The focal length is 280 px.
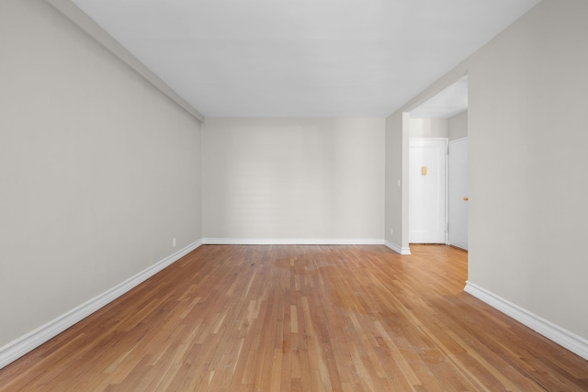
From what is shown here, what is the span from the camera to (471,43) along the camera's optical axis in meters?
3.01

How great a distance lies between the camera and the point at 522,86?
101 inches

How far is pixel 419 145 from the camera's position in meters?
6.20

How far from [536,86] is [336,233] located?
4.35 m

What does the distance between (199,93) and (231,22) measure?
7.22ft

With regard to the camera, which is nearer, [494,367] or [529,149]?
[494,367]

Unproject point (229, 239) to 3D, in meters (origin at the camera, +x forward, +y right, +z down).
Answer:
(6.27, -1.43, 0.95)

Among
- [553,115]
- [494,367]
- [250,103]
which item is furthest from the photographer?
[250,103]

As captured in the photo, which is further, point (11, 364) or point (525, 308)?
point (525, 308)

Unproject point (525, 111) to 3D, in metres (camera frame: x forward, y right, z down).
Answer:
(2.52, 2.05, -0.75)

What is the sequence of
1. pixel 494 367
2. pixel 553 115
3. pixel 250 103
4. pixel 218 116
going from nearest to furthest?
pixel 494 367
pixel 553 115
pixel 250 103
pixel 218 116

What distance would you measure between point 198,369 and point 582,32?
354 cm

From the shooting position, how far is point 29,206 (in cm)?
209

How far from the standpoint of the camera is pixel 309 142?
20.4 feet

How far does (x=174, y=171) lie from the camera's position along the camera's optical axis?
4.80 meters

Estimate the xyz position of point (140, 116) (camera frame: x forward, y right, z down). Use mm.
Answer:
(3693, -1997, -1037)

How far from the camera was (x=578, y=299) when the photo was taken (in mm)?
2055

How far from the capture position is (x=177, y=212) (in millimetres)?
4961

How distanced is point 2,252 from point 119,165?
1546 mm

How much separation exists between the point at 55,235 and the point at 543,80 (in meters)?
4.20

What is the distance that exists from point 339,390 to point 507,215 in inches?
90.1

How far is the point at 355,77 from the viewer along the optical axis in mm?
3930

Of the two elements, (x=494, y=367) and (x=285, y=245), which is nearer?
(x=494, y=367)
